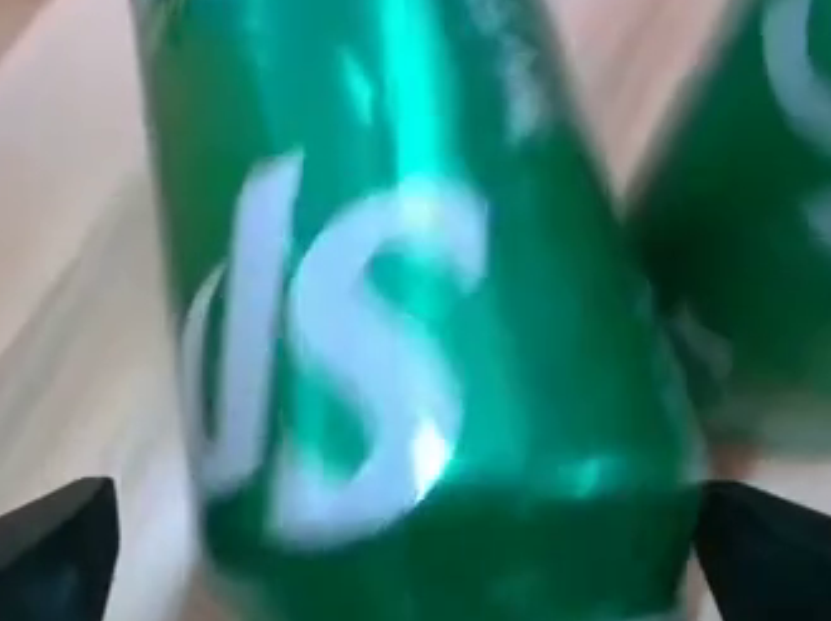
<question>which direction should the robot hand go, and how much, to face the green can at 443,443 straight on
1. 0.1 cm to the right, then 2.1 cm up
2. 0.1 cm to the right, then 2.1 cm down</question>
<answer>1.</answer>
